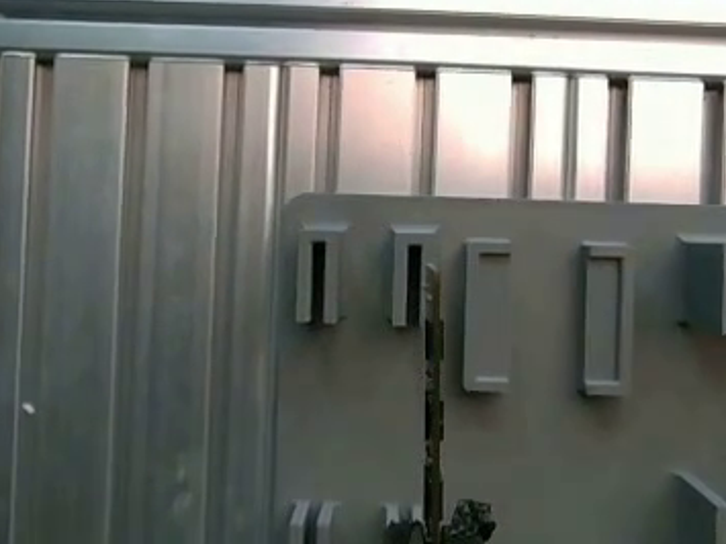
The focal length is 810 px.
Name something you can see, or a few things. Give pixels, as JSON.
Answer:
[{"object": "ram", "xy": [432, 391]}]

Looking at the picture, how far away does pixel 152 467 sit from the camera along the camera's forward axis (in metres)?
0.339

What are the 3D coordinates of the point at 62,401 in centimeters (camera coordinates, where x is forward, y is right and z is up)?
(33.8, -12.3, -5.3)

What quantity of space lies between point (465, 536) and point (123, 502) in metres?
0.224

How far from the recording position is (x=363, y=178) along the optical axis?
0.330 m

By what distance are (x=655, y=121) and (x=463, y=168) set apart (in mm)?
81

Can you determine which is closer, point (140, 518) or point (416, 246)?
point (416, 246)

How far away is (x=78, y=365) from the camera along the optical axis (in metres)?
0.337

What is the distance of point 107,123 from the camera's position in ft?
1.090

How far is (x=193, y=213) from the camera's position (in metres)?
0.333

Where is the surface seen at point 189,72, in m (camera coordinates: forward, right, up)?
(0.330, -0.072, 0.082)

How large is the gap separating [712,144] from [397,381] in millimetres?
162

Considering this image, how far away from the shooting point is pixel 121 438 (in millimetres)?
338

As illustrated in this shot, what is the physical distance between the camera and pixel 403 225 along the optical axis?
0.324 m

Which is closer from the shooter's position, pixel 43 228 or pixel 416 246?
pixel 416 246

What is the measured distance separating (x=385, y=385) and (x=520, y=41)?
0.150 m

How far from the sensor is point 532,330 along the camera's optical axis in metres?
0.325
